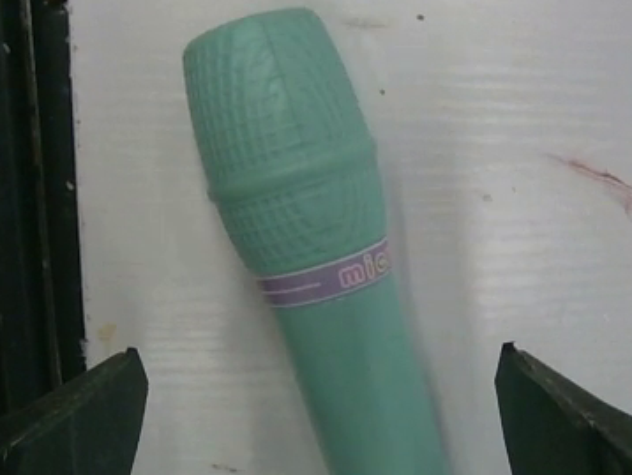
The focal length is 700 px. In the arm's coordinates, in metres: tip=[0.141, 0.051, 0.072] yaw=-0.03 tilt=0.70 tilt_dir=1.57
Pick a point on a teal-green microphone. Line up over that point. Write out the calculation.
Teal-green microphone: at (285, 143)
Spot straight below the gripper: (325, 334)
Offset right in the image: about -0.008 m
Offset up in the image: about 0.048 m
Image right, in the arm's axes = (cos(yaw), sin(yaw)) = (cos(-0.03), sin(-0.03)) = (1.000, -0.030)
Image up, in the arm's axes = (-sin(yaw), cos(yaw)) = (0.030, 1.000)
Move = offset right * image right + offset up * image up = -0.008 * (1.000, -0.030) + 0.048 * (0.030, 1.000) = (-0.007, 0.048) m
New position = tip + move = (0.141, 0.051) + (-0.007, 0.048) = (0.134, 0.099) m
Distance to move = sqrt((-0.007)^2 + 0.048^2) = 0.049 m
Lined up already (within 0.02 m)? 0.049 >= 0.02, so no
